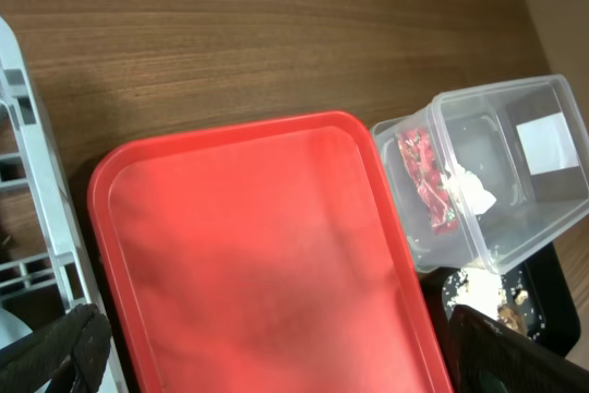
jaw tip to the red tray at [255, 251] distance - 9.1 inches
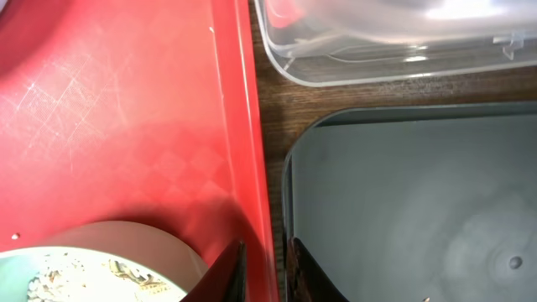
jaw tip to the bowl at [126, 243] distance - 2.5 inches
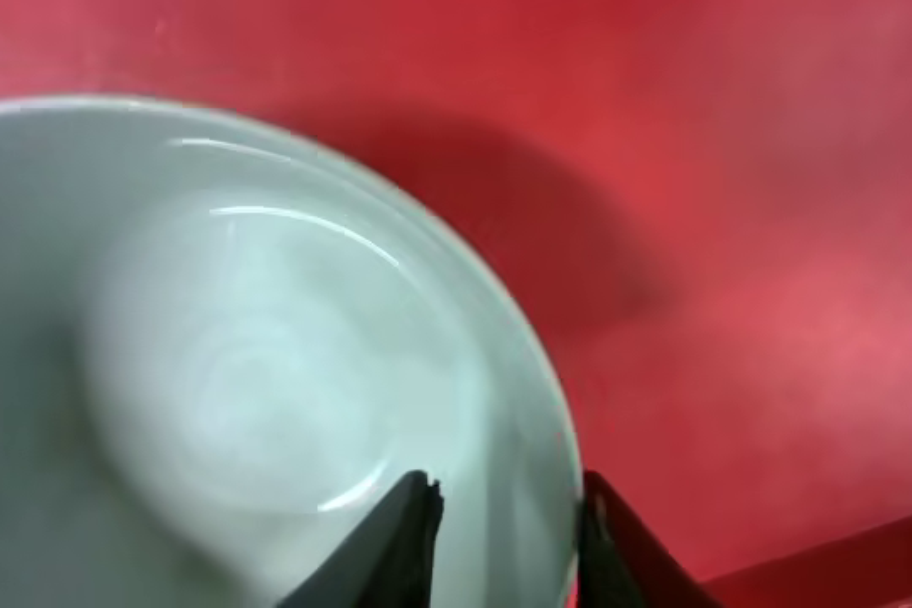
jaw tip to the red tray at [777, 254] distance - 3.4 inches
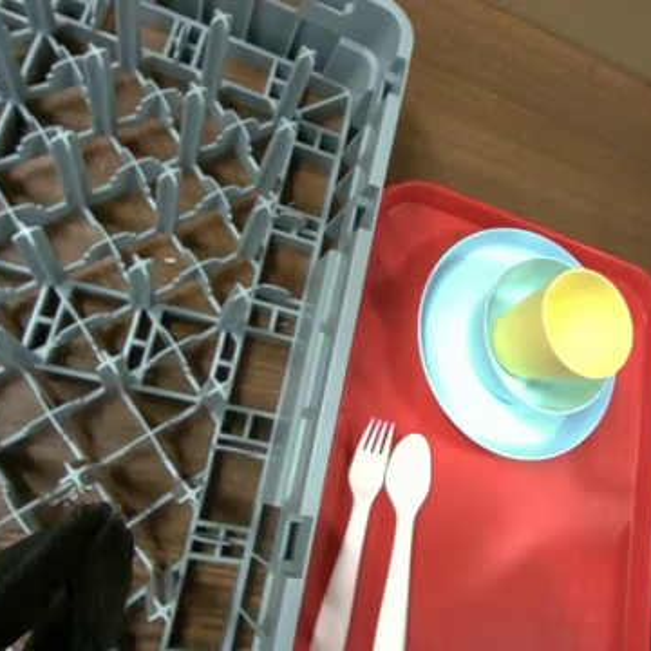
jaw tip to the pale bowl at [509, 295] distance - 13.9 inches
